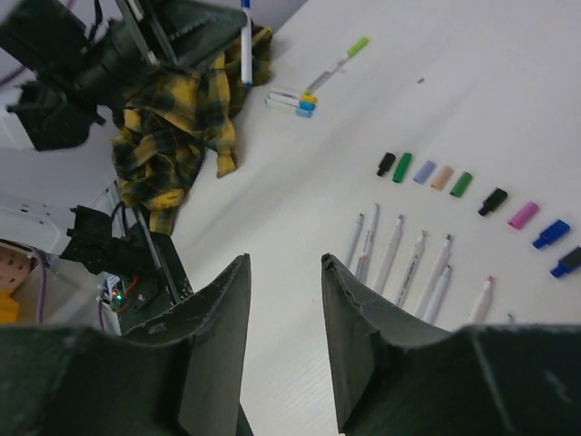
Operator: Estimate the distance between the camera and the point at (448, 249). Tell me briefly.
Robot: It's roughly 15.2 inches from the lens.
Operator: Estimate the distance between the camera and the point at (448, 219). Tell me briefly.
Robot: It's roughly 15.9 inches from the lens.
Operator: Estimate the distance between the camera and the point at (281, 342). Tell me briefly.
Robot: It's roughly 17.5 inches from the lens.
